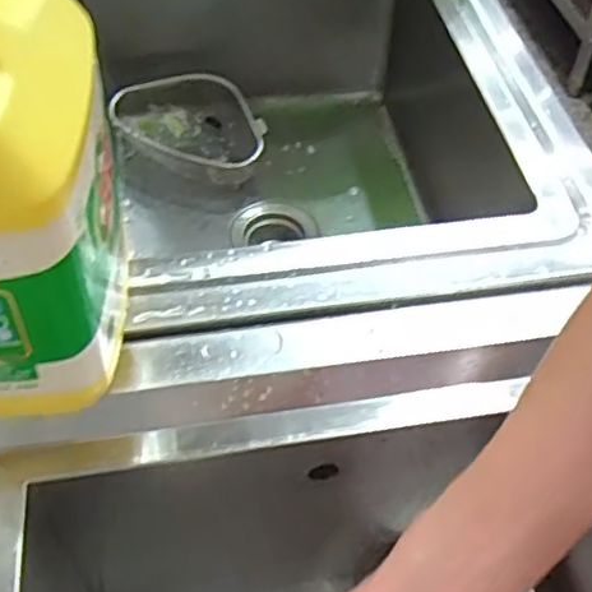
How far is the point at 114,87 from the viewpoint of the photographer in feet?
3.295

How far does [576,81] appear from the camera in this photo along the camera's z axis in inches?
82.58

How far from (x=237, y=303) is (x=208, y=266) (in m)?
0.046

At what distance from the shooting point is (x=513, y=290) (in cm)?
59.1

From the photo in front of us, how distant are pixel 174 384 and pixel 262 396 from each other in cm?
6.1

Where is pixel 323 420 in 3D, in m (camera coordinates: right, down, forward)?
(0.019, 0.087, 0.528)

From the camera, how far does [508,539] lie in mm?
336

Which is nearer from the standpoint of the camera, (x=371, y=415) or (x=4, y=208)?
(x=4, y=208)

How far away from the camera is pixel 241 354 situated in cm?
53.9

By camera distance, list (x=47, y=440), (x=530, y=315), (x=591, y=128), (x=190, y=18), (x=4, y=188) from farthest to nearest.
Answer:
(x=591, y=128) → (x=190, y=18) → (x=530, y=315) → (x=47, y=440) → (x=4, y=188)

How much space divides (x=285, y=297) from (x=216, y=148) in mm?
551

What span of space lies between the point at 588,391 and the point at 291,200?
714 millimetres

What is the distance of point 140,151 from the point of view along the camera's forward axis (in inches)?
40.81

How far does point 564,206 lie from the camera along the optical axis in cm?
64.8

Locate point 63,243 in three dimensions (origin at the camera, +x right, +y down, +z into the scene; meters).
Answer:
(-0.118, -0.027, 0.384)

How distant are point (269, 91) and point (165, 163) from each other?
22.5 cm

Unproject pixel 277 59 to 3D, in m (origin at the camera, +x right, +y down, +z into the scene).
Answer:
(-0.027, -0.350, 1.122)

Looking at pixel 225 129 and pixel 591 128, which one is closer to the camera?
pixel 225 129

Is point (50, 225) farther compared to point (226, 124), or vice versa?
point (226, 124)

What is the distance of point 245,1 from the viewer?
104.5 centimetres

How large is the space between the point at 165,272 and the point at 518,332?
0.893ft

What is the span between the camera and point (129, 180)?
102.7cm

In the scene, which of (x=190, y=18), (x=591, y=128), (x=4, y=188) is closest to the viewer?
(x=4, y=188)
